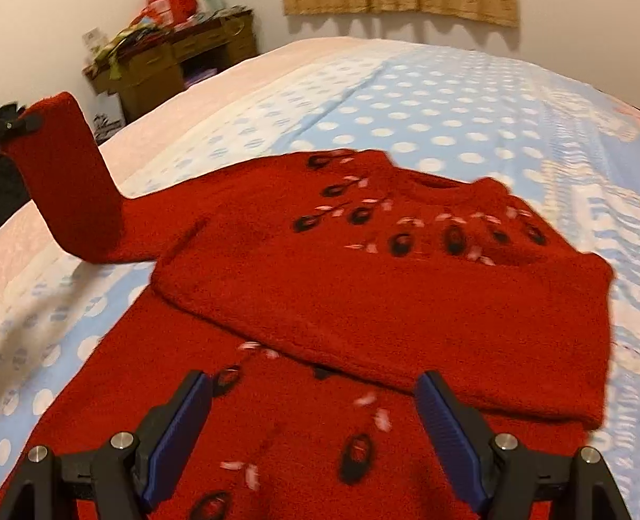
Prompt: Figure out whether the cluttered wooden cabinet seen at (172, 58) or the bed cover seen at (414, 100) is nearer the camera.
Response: The bed cover

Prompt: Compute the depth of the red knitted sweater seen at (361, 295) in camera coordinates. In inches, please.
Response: 9.1 inches

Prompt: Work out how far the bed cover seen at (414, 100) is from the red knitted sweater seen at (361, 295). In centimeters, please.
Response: 45.4 centimeters

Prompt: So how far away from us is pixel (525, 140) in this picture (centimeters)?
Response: 40.4 centimeters

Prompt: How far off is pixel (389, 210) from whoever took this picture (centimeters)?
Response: 30.6 centimeters

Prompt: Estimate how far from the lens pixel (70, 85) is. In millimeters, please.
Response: 1326 millimeters

